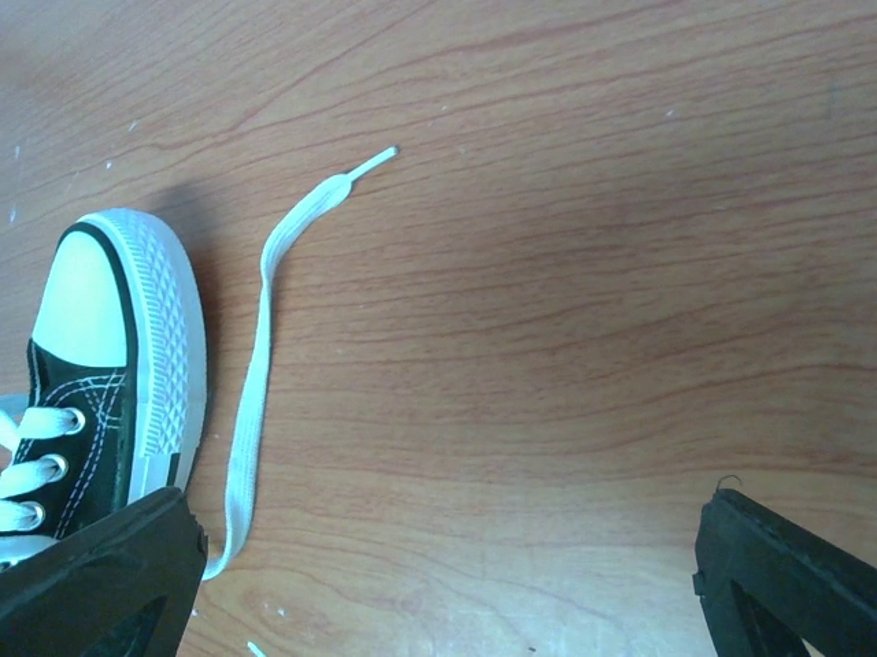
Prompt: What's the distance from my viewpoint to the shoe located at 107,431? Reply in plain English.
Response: About 18.4 centimetres.

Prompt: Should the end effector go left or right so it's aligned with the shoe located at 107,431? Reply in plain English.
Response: Left, as far as I can tell.

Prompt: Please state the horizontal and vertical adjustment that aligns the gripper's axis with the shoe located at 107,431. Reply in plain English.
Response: You'd move 11.7 centimetres to the left and 4.0 centimetres down.

